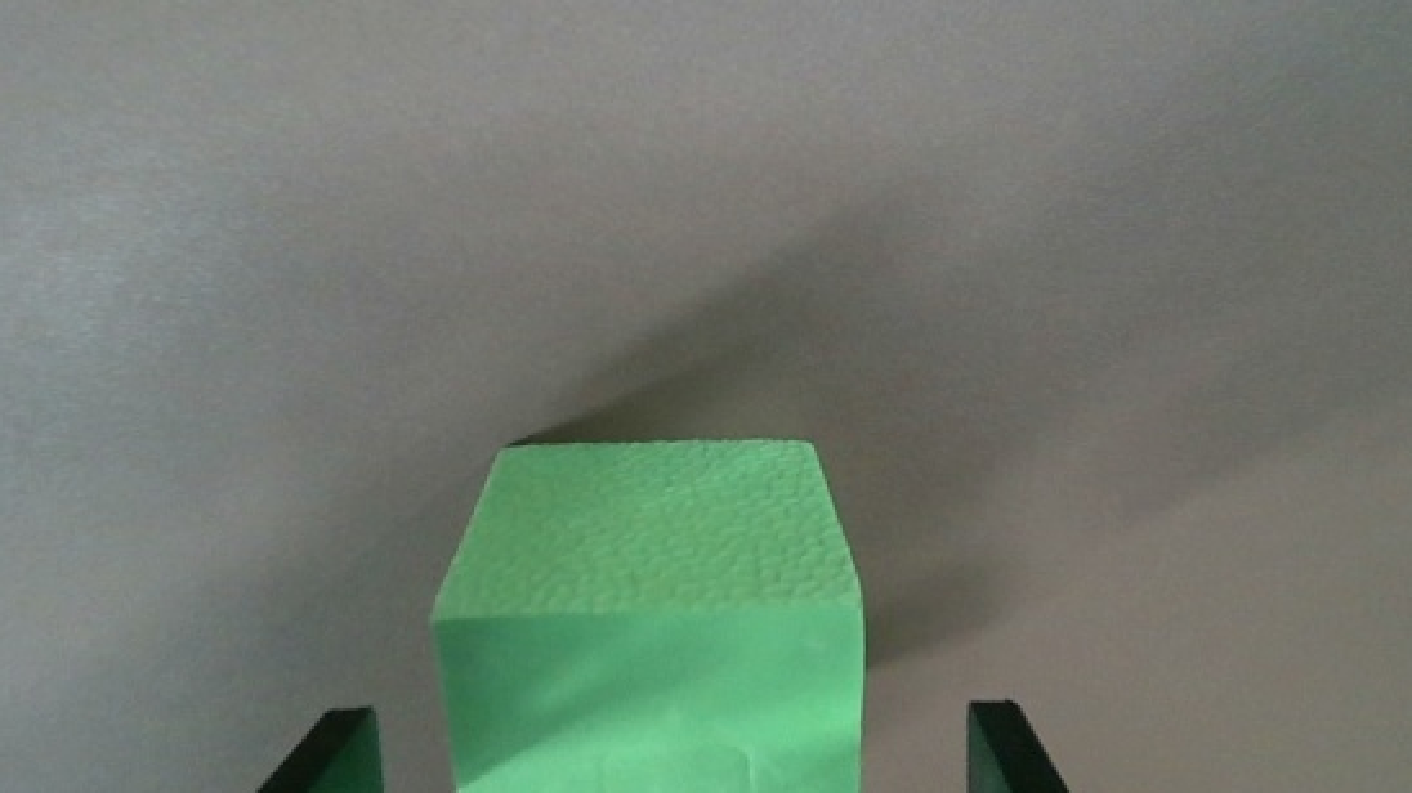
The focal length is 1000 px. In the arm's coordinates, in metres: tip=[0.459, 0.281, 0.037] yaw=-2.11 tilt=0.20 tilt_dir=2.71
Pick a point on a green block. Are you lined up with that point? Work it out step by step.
Green block: pixel (653, 681)
Where the gripper would land: (677, 716)
Offset right in the image ≈ -0.001 m
Offset up in the image ≈ 0.024 m
Image right, in the arm's axes = (cos(yaw), sin(yaw)) = (cos(-2.11), sin(-2.11)) = (-0.513, -0.858)
Image up, in the arm's axes = (-sin(yaw), cos(yaw)) = (0.858, -0.513)
Move = offset right · image right + offset up · image up = -0.001 · (-0.513, -0.858) + 0.024 · (0.858, -0.513) = (0.021, -0.011) m
Goal = tip + move = (0.459, 0.281) + (0.021, -0.011) = (0.480, 0.270) m
Length of the move = √(0.021² + (-0.011)²) = 0.024 m
Lined up (within 0.02 m)? 0.024 ≥ 0.02, so no
